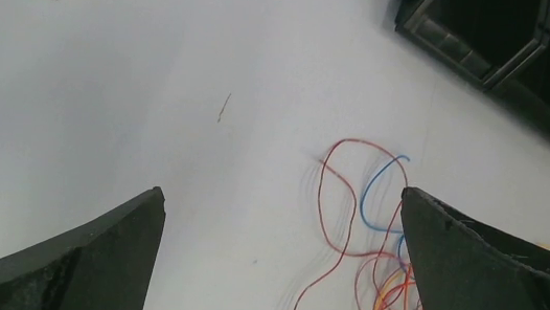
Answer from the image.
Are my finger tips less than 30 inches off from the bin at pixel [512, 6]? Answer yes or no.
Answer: Yes.
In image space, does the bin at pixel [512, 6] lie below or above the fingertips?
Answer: Above.
